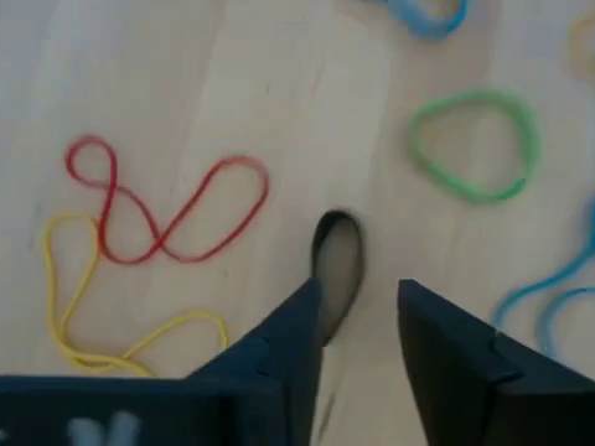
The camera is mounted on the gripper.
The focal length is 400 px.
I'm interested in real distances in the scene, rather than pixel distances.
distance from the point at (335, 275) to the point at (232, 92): 106 mm.
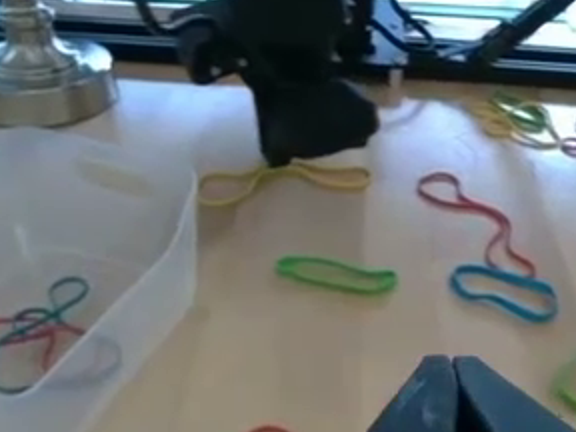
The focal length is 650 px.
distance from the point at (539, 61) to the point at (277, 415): 525 mm.
